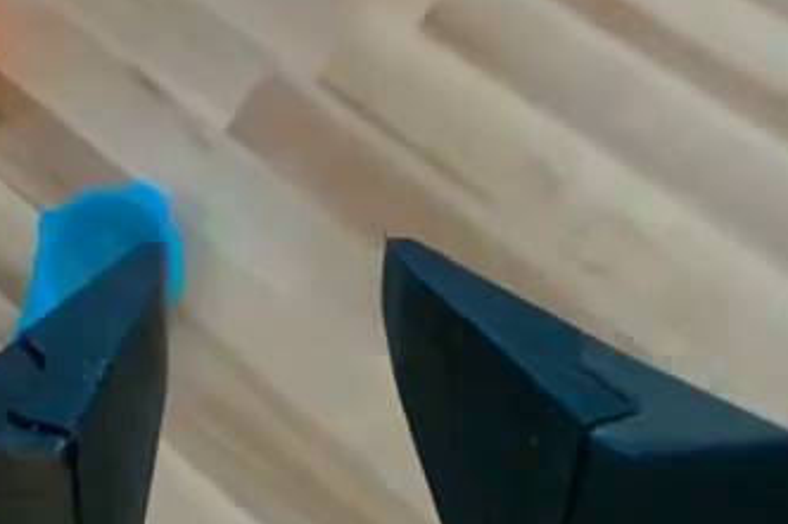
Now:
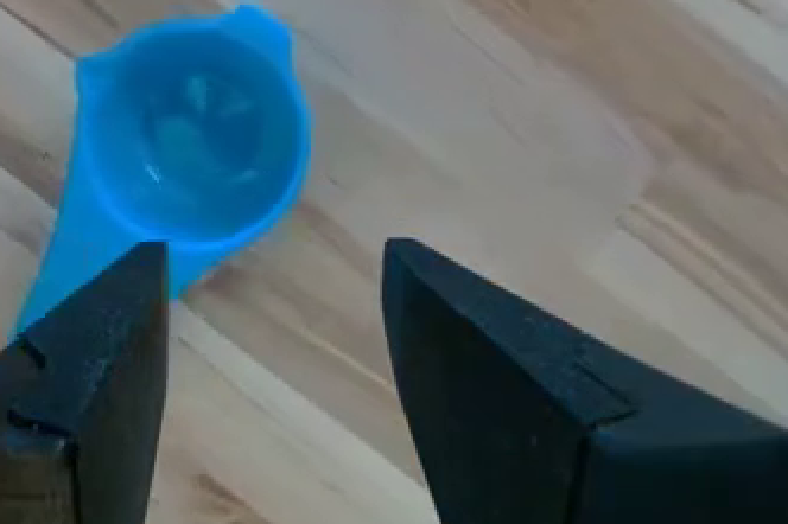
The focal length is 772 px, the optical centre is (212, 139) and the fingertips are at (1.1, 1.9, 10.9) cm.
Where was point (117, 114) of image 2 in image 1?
[62, 248]
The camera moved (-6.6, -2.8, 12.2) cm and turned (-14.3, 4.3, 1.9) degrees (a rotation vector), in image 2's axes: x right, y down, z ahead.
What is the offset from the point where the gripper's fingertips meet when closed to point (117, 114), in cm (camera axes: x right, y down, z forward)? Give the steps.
Same point in image 1: (62, 248)
Lens distortion: small
Without the rotation = (62, 248) rotated by (14.3, -4.3, -1.9) degrees = (2, 60)
Disparity in x = 2 - 117 = -115 px
Pixels from centre = 2 - 212 = -210 px
Depth = (focal length · move right - pixels from centre · move ahead) / disparity = (772 · (-6.6) - (-210) · 12.2) / (-115) = (-5095.2 - (-2562)) / (-115) = -2533.2 / (-115) = 22.0 cm
Right of the camera = (x - centre x) · depth / focal length = (117 - 212) · 22.0 / 772 = -2.7 cm
Down from the camera = (y - centre y) · depth / focal length = (114 - 139) · 22.0 / 772 = -0.7 cm
From the fingertips = (right, down, depth) - fingertips = (-2.7, -0.7, 22.0) - (1.1, 1.9, 10.9) = (-3.8, -2.6, 11.1) cm
Between the fingers? no
